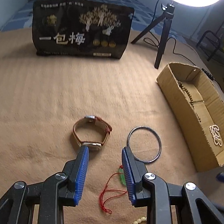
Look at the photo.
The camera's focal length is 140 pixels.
the black printed bag at x=81, y=31 distance from lens	281 millimetres
the spot at x=139, y=151-the spot at x=95, y=41 closer to camera	the spot at x=139, y=151
farther object (the tripod at x=165, y=35 | the tan bedcover at x=14, y=113)	the tripod
foreground pick, the spot at x=210, y=109 vs the brown strap at x=91, y=132	the brown strap at x=91, y=132
depth at the spot at x=90, y=160	208 millimetres
camera-to-spot at x=108, y=168 distance	209 millimetres
the spot at x=47, y=169 depth from viewpoint	182 millimetres
camera-to-spot at x=108, y=36 distance	300 millimetres
